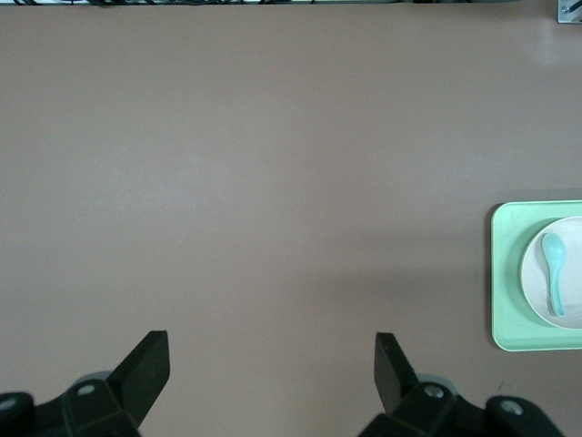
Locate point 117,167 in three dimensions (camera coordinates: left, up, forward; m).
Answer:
(0.305, 0.096, 0.607)

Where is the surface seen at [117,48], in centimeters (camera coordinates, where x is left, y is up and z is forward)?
(30.4, 30.0, 60.3)

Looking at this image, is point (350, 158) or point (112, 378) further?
point (350, 158)

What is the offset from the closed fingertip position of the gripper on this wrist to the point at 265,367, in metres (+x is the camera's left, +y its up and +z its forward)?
(0.040, -0.193, 0.454)

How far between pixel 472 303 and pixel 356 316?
21.1 cm

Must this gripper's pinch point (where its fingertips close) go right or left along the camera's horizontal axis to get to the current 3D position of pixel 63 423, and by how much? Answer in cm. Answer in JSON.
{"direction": "left", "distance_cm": 5.4}

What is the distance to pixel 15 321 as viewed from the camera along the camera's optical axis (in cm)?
60.7

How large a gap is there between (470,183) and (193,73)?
0.523 m

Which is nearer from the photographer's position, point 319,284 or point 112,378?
point 112,378

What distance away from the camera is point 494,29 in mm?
619

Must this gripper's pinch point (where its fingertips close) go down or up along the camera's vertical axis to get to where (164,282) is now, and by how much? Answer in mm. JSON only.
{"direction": "down", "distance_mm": 42}

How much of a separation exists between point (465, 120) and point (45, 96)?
733 millimetres

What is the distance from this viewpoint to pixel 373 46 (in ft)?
2.014

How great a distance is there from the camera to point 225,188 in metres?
0.611

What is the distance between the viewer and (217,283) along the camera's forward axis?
0.614 metres

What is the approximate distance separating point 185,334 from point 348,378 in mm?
299

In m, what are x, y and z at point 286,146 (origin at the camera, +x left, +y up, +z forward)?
(0.012, 0.132, 0.613)

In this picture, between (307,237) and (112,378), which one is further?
(307,237)

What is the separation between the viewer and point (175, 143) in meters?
0.608

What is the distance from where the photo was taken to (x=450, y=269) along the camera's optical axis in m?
0.624

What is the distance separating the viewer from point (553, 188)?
0.626 metres

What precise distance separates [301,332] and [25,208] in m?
0.525

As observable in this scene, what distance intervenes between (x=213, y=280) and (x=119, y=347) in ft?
0.661

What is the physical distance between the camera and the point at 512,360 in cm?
63.0

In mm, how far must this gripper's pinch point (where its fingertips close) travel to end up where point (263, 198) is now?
463
